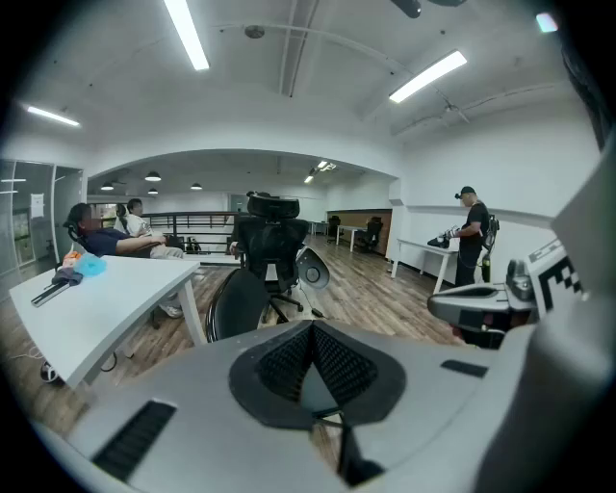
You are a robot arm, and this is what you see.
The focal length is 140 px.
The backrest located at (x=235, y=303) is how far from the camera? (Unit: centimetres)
Approximately 38.4 centimetres
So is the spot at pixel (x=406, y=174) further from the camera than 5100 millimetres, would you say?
Nope
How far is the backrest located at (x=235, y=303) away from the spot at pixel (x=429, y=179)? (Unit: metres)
Approximately 3.871 metres
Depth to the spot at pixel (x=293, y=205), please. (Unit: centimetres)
Approximately 95.8 centimetres
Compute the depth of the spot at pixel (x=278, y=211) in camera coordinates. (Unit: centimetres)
Approximately 93.1 centimetres
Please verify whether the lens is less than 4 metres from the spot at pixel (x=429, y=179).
Yep
